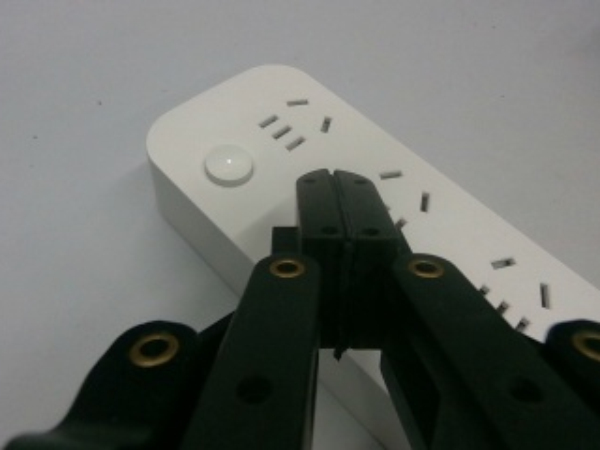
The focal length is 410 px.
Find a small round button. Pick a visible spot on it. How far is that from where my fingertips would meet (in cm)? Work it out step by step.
Where the fingertips would meet: pixel (338, 232), depth ~ 11.2 cm
Small round button: pixel (227, 160), depth ~ 12.5 cm
Ahead = object depth - fingertip depth = 12.5 - 11.2 = 1.3 cm
Right of the fingertips ~ -3.3 cm
Down from the fingertips ~ -2.2 cm
Straight-line distance = sqrt(ahead**2 + right**2 + down**2) = sqrt(1.3**2 + (-3.3)**2 + (-2.2)**2) = 4.2 cm
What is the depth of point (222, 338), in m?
0.071
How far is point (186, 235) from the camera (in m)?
0.141
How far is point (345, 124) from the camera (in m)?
0.142
